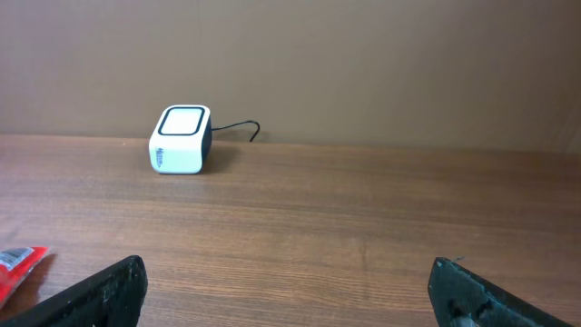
Looking down from my wrist, is the red bag at (19, 259) off to my left? Return a boolean. Answer: True
How far does the arm still need to advance before the fingertips are even with the red bag at (19, 259)? Answer: 0.161 m.
